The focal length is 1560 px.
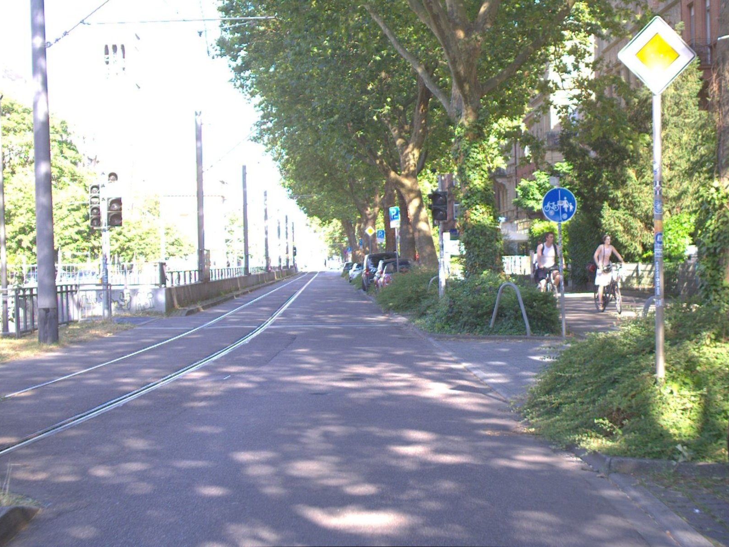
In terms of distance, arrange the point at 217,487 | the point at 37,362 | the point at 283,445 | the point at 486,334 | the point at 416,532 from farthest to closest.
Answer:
the point at 486,334
the point at 37,362
the point at 283,445
the point at 217,487
the point at 416,532

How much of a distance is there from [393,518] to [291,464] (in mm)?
2710

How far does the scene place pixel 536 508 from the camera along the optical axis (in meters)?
9.72

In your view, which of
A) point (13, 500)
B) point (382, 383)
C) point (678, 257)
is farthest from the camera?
point (678, 257)

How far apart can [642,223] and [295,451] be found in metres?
36.1

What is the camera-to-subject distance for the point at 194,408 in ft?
54.8

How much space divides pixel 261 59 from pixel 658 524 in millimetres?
44209

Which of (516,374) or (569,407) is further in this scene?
(516,374)

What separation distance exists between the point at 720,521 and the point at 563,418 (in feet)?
14.1

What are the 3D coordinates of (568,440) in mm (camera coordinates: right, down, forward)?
(1637, 1332, 12547)

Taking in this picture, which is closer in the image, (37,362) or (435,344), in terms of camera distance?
(37,362)

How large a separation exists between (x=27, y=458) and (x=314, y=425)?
3.45m

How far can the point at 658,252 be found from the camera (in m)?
51.3

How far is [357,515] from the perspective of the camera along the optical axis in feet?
31.1

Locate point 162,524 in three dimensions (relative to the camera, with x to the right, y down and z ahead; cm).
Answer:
(-119, 148, 925)

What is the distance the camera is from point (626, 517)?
30.9 ft

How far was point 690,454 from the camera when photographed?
10.7m

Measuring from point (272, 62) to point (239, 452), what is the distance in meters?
40.9

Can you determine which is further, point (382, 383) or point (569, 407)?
point (382, 383)

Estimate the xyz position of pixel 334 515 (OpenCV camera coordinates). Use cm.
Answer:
(-18, 146, 952)

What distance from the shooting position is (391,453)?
12.6 metres

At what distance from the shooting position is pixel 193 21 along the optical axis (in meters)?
25.2

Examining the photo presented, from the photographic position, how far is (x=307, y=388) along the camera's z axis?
1923 centimetres
